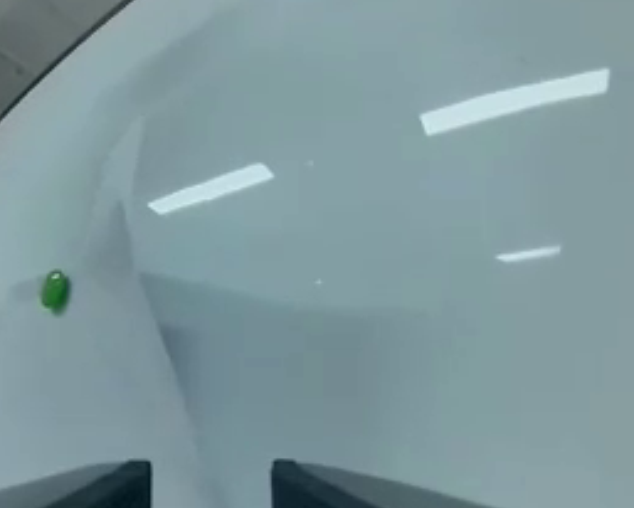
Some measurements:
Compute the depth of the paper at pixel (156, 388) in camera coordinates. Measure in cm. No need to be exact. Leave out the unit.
17
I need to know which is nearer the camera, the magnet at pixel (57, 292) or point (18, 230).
magnet at pixel (57, 292)
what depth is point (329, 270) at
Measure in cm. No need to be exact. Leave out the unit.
16
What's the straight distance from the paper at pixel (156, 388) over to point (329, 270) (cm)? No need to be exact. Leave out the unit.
11
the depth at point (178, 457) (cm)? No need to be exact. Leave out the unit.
15
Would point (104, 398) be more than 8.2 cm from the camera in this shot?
yes
